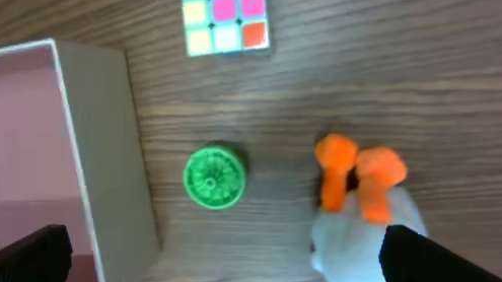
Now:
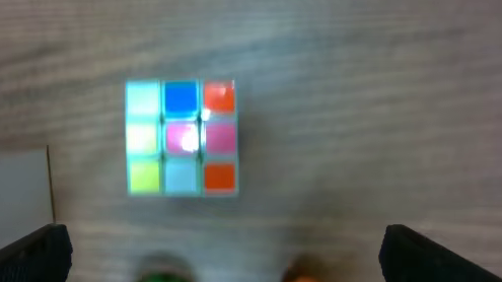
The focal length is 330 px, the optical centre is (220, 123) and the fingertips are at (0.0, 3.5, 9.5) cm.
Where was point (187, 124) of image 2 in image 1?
out of view
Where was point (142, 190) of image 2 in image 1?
[198, 51]
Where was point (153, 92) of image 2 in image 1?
out of view
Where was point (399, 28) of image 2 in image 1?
out of view
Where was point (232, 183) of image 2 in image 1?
[264, 38]
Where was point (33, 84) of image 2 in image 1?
[112, 2]
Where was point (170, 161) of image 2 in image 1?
[217, 27]
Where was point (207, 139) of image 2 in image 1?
[243, 6]
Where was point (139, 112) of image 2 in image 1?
out of view
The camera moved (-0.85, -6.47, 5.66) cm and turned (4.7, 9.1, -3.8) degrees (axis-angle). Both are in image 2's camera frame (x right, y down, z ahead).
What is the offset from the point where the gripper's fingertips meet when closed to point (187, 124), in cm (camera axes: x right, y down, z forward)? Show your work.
In image 1: out of view, so can't triangulate
Depth ≈ 15.9 cm
Right of the camera = (x - centre x) * depth / focal length = (187 - 220) * 15.9 / 330 = -1.6 cm
Down from the camera = (y - centre y) * depth / focal length = (124 - 123) * 15.9 / 330 = 0.0 cm
Offset = (right, down, depth) - fingertips = (-1.6, 0.0, 15.9) - (0.0, 3.5, 9.5) = (-1.6, -3.5, 6.4) cm
Would the fingertips close on that exact spot? no
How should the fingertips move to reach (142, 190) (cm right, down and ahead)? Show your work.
In image 1: (198, 51)
Lens distortion: small
Corrected for the turn = (198, 51) rotated by (-4.7, -9.1, 3.8) degrees = (149, 75)
Parallax in y = 75 - 190 = -115 px
Pixels from centre = 75 - 123 = -48 px
Depth = (focal length * move down - pixels from centre * move ahead) / parallax = (330 * (-6.47) - (-48) * 5.66) / (-115) = (-2135.1 - (-271.68)) / (-115) = -1863.42 / (-115) = 16.2 cm
Right of the camera = (x - centre x) * depth / focal length = (142 - 220) * 16.2 / 330 = -3.8 cm
Down from the camera = (y - centre y) * depth / focal length = (190 - 123) * 16.2 / 330 = 3.3 cm
Offset = (right, down, depth) - fingertips = (-3.8, 3.3, 16.2) - (0.0, 3.5, 9.5) = (-3.8, -0.2, 6.7) cm
Would the fingertips close on that exact spot? no
